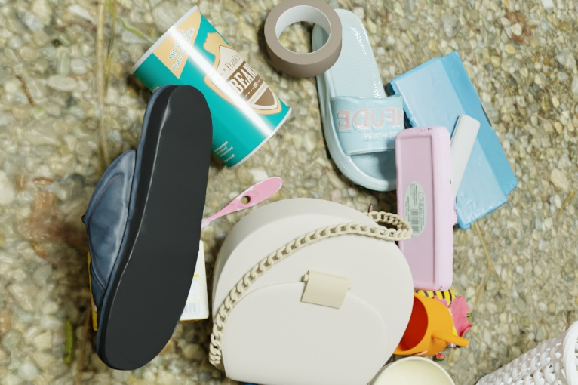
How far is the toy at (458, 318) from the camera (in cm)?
94.4
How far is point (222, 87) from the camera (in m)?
0.704
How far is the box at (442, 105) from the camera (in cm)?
99.7
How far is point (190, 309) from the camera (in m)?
0.677
